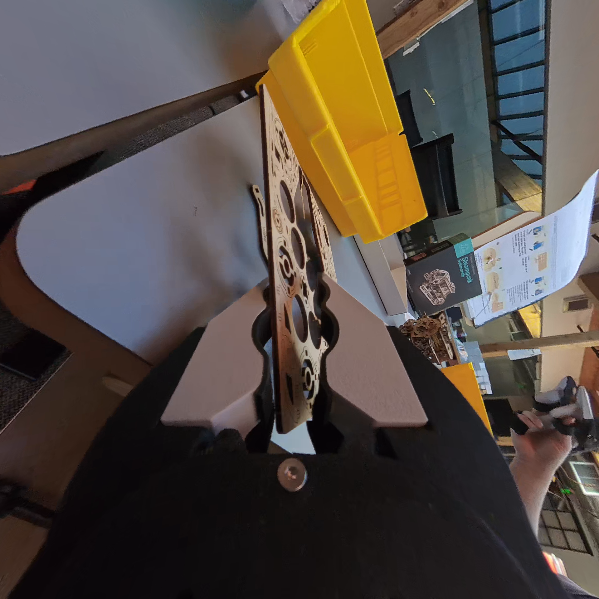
Is it the point at (556, 109) or the point at (409, 126) that's closer to the camera?
A. the point at (409, 126)
B. the point at (556, 109)
A
Which one is more distant from the lens: the point at (571, 499) or the point at (138, 175)?
A. the point at (138, 175)
B. the point at (571, 499)
B
Which of these two is further from the camera: the point at (367, 105), the point at (231, 332)?
A. the point at (367, 105)
B. the point at (231, 332)
A
Kindly provide the distance between the point at (571, 499) and the point at (556, 109).
A. 661.6cm
B. 329.6cm
A
How far is the point at (467, 315) from where the picture was taken?
A. 36.7cm
B. 80.4cm
B
